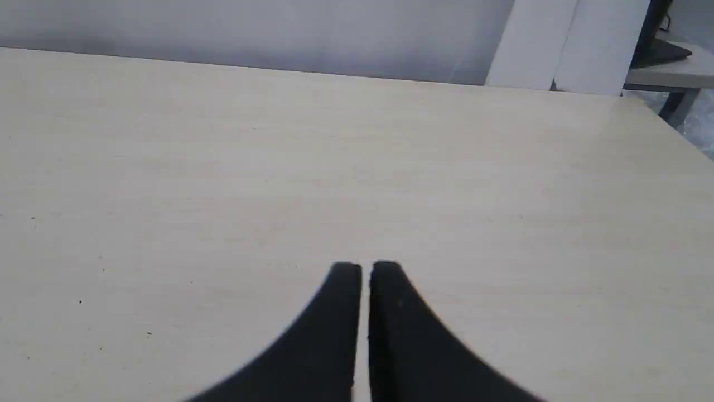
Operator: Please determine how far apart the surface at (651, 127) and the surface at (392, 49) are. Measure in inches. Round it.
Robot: Estimated: 14 inches.
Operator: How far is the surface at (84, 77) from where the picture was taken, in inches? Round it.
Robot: 23 inches.
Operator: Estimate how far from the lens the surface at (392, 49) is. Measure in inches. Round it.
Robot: 28 inches from the camera.
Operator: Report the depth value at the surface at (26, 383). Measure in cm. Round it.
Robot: The depth is 27 centimetres.
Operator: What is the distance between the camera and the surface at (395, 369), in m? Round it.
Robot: Around 0.07 metres.
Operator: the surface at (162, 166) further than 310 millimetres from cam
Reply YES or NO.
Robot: YES
